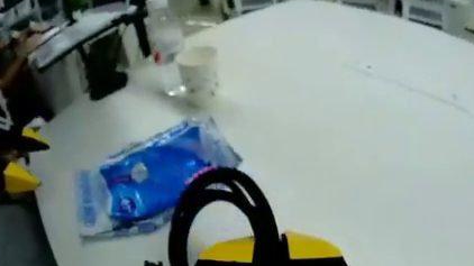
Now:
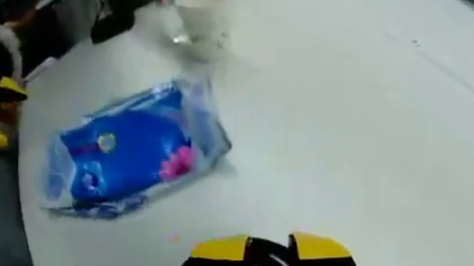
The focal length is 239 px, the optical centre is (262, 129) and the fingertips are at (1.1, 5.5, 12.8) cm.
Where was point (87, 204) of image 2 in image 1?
[126, 224]
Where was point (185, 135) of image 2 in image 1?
[204, 160]
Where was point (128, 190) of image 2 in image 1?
[163, 207]
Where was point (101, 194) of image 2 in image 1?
[138, 215]
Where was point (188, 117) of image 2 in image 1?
[204, 146]
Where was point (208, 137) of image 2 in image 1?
[223, 159]
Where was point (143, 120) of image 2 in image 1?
[168, 152]
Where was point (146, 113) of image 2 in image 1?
[171, 146]
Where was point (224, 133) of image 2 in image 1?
[235, 154]
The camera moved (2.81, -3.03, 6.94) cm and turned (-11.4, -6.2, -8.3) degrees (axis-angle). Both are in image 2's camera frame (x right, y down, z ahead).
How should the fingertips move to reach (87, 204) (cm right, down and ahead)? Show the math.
In image 1: (126, 224)
Lens distortion: too large to triangulate
Depth by eye: about 16.2 cm
Right of the camera: about -15.7 cm
Down from the camera: about 6.8 cm
From the fingertips = (right, down, depth) - fingertips = (-15.7, 6.8, 16.2) - (1.1, 5.5, 12.8) = (-16.8, 1.3, 3.4) cm
If I closed now, would that point be between the fingertips? no
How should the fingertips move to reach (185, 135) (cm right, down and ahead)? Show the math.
In image 1: (204, 160)
Lens distortion: small
Without the rotation = (204, 160) rotated by (11.4, 6.2, 8.3) degrees = (231, 106)
Parallax in x = 231 - 185 = 46 px
Pixels from centre = 231 - 262 = -31 px
Depth = (focal length * move right - pixels from centre * move ahead) / parallax = (239 * 2.81 - (-31) * 6.94) / 46 = (671.59 - (-215.14)) / 46 = 886.73 / 46 = 19.3 cm
Right of the camera: about -6.5 cm
Down from the camera: about 0.5 cm
From the fingertips = (right, down, depth) - fingertips = (-6.5, 0.5, 19.3) - (1.1, 5.5, 12.8) = (-7.6, -5.0, 6.5) cm
If I closed now, would that point be between the fingertips? no
